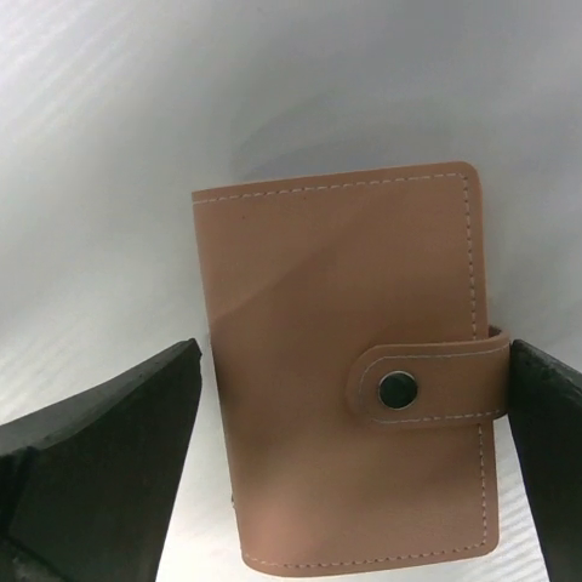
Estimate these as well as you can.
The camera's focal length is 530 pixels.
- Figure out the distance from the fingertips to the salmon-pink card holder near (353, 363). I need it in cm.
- around 1.9 centimeters
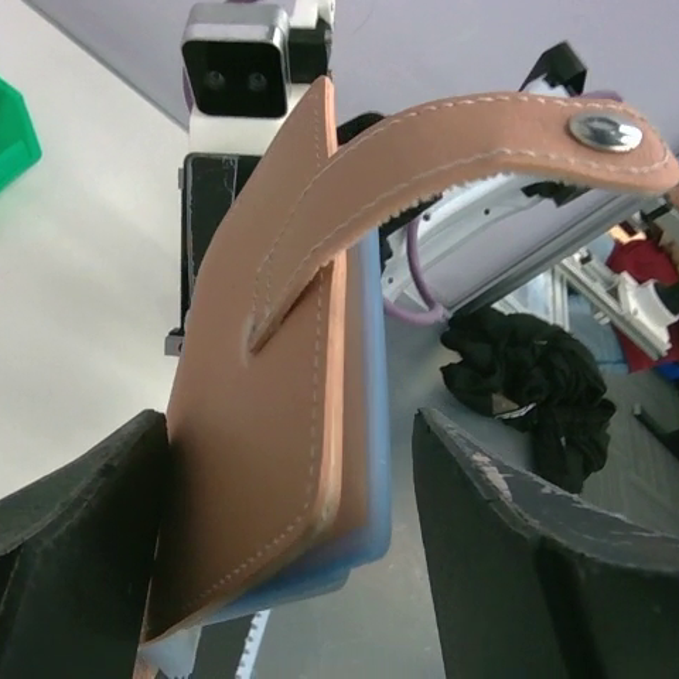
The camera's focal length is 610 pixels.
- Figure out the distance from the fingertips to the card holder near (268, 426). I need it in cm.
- around 4.4 centimeters
